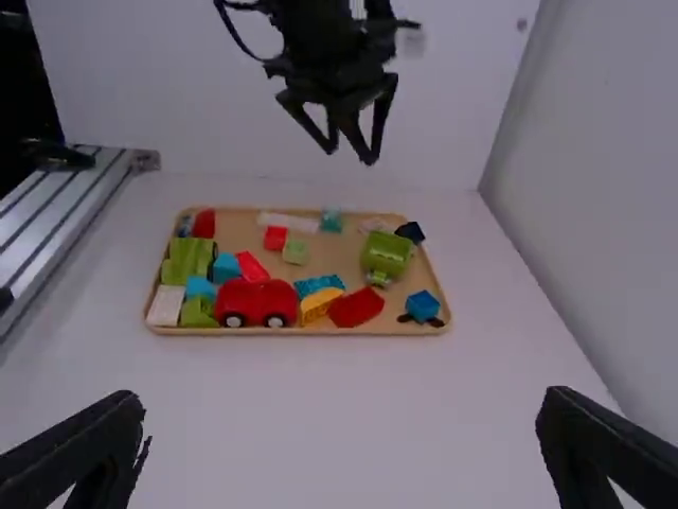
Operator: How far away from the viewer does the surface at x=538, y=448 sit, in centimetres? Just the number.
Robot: 41.4
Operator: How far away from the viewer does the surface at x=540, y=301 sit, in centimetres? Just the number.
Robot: 59.7
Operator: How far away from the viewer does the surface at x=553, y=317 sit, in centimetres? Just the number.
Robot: 57.3
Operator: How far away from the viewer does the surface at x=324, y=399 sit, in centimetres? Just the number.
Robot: 43.0
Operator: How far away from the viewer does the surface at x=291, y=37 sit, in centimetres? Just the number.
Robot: 31.5
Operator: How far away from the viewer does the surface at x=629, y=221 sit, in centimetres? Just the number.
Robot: 49.3
